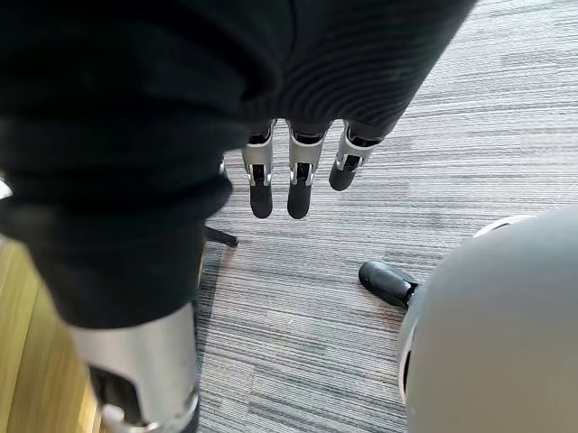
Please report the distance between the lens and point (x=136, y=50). about 33mm
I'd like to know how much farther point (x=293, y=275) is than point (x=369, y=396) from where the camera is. about 104mm
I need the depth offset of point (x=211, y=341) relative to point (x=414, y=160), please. about 97mm
